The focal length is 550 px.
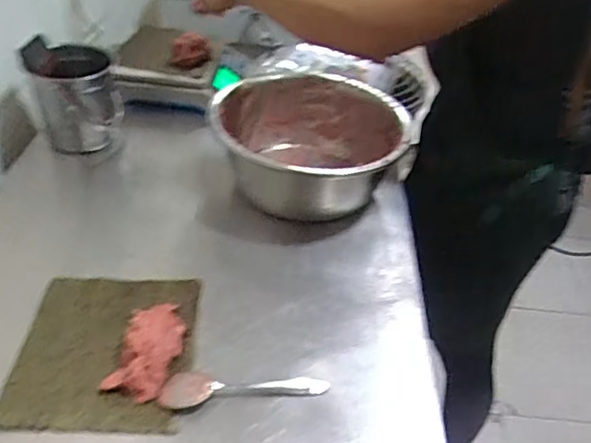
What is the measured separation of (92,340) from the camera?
1.992 feet

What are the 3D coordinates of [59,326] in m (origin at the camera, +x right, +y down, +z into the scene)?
(-0.267, 0.119, 0.621)

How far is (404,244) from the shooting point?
0.776m

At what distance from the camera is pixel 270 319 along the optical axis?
2.138ft

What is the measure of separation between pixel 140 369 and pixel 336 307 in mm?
243

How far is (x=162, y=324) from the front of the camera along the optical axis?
59.9 cm

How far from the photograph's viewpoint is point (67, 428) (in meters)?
0.533

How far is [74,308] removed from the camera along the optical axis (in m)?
0.638

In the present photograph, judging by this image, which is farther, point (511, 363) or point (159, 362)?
point (511, 363)

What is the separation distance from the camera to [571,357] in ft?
4.585

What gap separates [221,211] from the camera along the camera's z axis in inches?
32.41

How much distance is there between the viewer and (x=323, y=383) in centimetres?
58.3

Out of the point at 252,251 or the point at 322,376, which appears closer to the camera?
the point at 322,376

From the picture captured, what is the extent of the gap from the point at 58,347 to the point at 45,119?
1.427 feet

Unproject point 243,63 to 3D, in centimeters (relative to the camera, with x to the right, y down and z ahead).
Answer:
(-11.3, -34.1, 118.5)

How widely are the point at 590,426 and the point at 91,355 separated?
1.376 meters

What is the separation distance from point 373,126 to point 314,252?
0.852ft

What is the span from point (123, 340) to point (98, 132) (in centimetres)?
39.2

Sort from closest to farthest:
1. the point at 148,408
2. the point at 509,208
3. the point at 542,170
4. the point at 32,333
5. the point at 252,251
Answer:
the point at 148,408, the point at 32,333, the point at 252,251, the point at 542,170, the point at 509,208

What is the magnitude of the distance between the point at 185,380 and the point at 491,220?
0.587 metres

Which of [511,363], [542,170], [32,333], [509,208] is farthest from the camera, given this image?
[511,363]

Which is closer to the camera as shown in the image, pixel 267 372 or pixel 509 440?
pixel 267 372

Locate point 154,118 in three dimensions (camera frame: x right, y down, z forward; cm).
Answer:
(-25.8, -18.9, 100.6)
